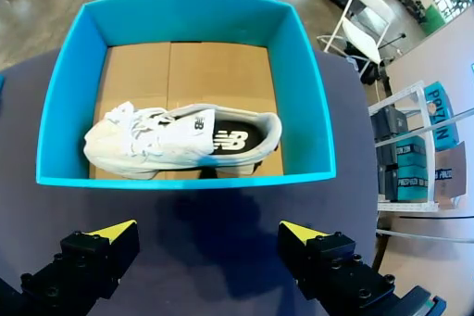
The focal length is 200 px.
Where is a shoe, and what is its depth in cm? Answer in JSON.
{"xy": [177, 137], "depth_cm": 22.0}
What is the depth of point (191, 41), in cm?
36.1
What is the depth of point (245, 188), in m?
0.33
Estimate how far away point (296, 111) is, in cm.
29.2
